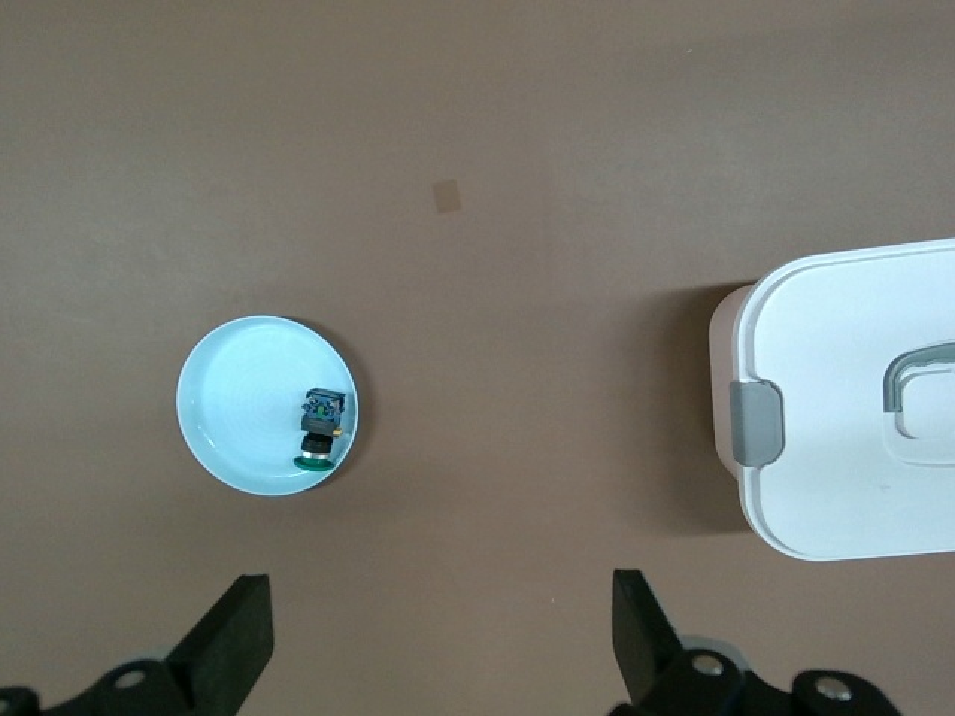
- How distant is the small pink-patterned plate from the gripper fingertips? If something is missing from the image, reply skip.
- skip
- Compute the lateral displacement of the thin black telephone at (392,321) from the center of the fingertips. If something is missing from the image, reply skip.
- skip
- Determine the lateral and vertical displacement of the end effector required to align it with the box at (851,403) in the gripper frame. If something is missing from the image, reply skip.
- right by 28.5 cm, up by 1.0 cm
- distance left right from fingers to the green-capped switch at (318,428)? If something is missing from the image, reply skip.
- left by 15.1 cm
